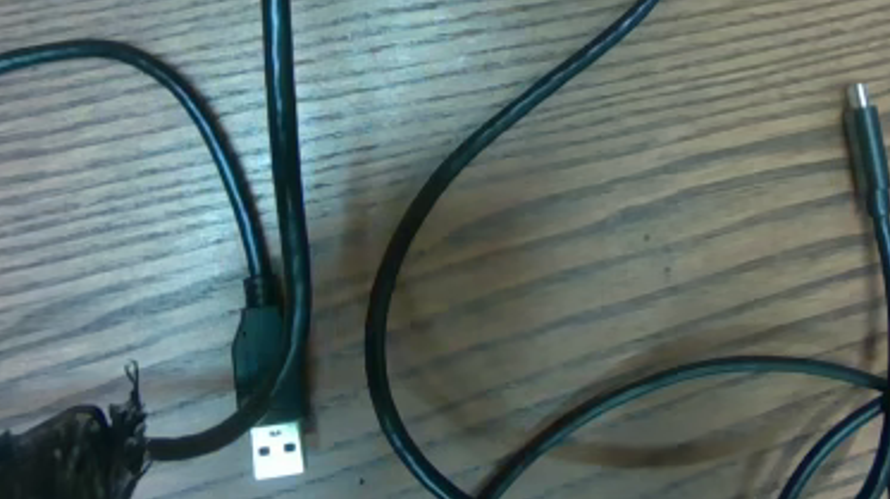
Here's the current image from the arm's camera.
Robot, is the slim plug located at (864, 120) under 80 millimetres from your finger tips? Write 1 for yes and 0 for no. -> 0
Robot, is the USB plug located at (270, 447) under 200 millimetres from your finger tips? Write 1 for yes and 0 for no. -> 1
